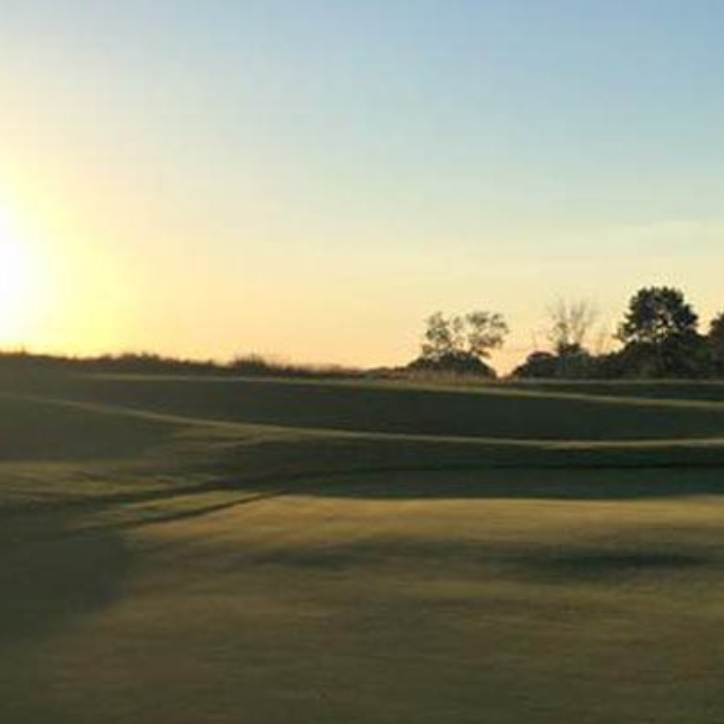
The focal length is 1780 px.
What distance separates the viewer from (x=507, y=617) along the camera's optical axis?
43.4 feet

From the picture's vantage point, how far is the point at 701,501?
942 inches

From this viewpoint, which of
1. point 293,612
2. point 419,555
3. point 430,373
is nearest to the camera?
point 293,612

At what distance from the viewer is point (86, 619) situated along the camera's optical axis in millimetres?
13438

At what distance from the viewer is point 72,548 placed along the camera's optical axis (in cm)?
1815

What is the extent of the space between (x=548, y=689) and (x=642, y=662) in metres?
1.07

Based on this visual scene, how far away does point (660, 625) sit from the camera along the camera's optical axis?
497 inches

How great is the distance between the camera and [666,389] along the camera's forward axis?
2432 inches

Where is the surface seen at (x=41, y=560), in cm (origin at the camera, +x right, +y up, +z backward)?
(-307, -192, -1724)

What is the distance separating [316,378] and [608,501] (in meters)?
38.4

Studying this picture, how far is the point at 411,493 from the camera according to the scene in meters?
25.7

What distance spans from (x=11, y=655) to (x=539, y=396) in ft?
137

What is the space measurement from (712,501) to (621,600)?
33.9 feet

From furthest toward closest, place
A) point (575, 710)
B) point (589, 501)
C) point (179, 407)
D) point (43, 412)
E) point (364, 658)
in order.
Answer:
point (179, 407), point (43, 412), point (589, 501), point (364, 658), point (575, 710)

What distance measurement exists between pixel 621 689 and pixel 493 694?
76cm

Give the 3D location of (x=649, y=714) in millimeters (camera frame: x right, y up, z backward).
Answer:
(1556, -1906, -9440)

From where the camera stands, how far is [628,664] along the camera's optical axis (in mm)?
11063

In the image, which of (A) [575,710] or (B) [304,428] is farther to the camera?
(B) [304,428]

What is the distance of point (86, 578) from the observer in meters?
15.9

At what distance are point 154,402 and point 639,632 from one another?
1493 inches

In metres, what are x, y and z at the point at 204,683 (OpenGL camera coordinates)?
(-0.95, -1.94, -10.71)

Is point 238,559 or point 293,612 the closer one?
point 293,612

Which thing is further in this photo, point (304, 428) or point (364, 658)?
point (304, 428)
